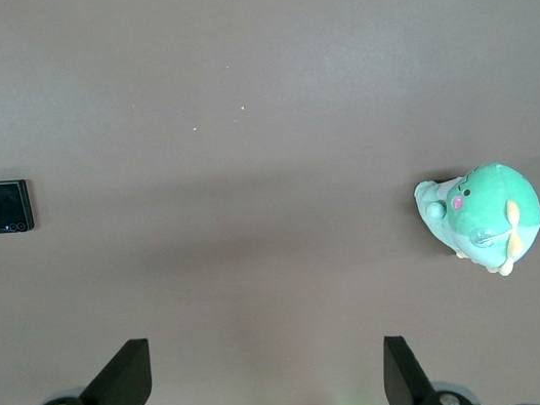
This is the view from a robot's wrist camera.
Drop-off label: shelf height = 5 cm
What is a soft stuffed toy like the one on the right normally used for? It is normally used for children to play with and cuddle.
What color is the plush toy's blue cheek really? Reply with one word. Pink
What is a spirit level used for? It is used to check whether a surface is perfectly horizontal or vertical.
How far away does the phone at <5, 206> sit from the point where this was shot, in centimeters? 64.9 cm
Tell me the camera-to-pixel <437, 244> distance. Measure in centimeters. 61.8 cm
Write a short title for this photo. Gripper above a plain surface
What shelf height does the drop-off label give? 5 cm
